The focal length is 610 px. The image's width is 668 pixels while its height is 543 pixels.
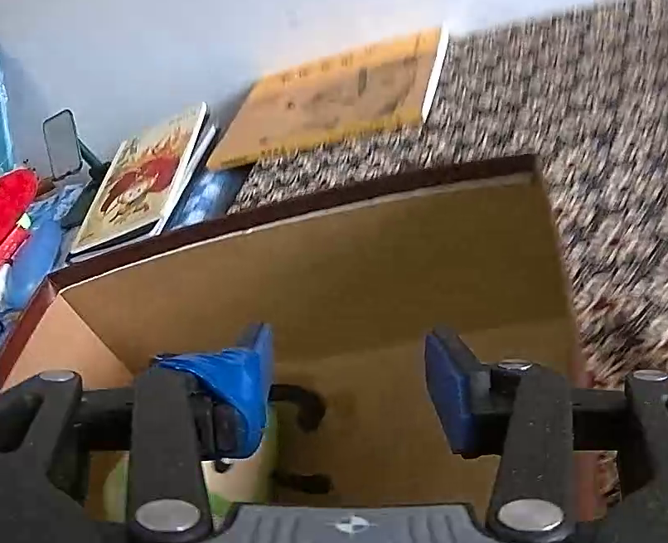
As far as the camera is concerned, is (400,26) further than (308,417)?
Yes

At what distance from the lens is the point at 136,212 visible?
63.5 centimetres

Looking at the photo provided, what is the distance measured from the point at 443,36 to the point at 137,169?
0.389 metres

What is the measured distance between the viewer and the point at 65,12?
759mm

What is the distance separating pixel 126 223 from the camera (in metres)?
0.627

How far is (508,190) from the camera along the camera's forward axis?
0.284 m

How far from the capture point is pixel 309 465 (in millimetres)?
336

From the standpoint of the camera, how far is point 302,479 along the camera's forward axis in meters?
0.312

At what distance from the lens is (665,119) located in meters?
0.410

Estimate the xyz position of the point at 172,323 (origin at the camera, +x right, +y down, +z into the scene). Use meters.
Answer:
(-0.105, 0.036, 0.394)

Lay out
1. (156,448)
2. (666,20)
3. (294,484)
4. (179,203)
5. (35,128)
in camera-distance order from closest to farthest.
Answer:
(156,448) < (294,484) < (666,20) < (179,203) < (35,128)

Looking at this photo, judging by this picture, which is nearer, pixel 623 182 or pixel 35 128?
pixel 623 182

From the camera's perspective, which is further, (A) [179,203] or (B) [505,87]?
(A) [179,203]

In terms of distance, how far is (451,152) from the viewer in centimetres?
50.1

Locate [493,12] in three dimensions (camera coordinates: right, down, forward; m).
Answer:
(0.178, -0.284, 0.628)

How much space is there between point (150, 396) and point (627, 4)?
0.647 meters

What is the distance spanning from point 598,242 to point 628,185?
0.183ft

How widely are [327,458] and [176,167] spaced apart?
0.430 metres

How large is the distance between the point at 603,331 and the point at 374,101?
0.364m

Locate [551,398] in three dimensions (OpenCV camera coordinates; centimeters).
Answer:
(3.1, 1.9, 8.5)

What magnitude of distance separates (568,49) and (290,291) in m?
0.382

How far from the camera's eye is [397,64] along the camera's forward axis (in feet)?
2.087

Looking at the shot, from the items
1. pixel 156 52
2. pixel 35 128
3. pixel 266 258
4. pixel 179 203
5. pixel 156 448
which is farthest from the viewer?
pixel 35 128
